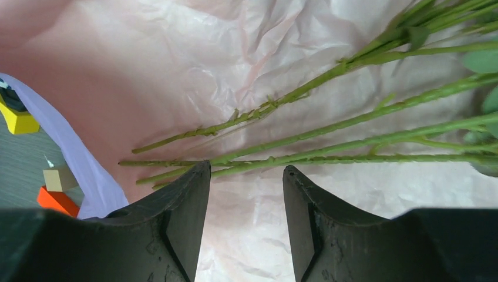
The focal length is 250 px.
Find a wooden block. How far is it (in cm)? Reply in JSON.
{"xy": [61, 181], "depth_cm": 26.6}
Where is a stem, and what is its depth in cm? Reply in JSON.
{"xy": [464, 84], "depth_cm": 13.4}
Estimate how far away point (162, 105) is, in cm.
22.9
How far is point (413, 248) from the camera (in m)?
0.035
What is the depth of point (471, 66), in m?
0.127
